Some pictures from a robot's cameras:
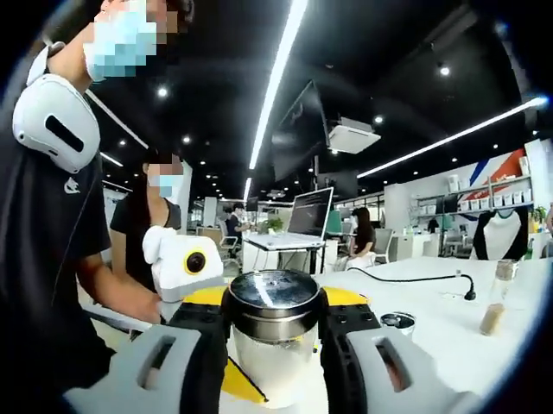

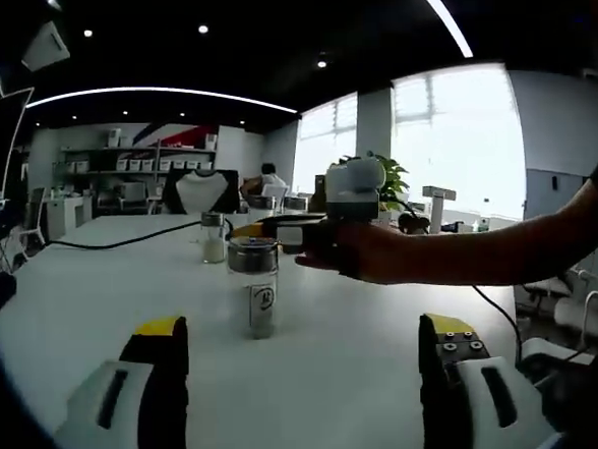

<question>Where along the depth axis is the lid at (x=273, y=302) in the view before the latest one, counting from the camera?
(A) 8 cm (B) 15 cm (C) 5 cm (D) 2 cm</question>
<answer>A</answer>
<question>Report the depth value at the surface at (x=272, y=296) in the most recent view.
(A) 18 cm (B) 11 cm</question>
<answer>A</answer>
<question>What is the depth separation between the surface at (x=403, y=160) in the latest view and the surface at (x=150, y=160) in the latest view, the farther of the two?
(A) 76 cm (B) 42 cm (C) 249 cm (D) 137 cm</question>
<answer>D</answer>
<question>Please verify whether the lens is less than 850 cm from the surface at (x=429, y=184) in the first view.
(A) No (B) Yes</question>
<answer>B</answer>
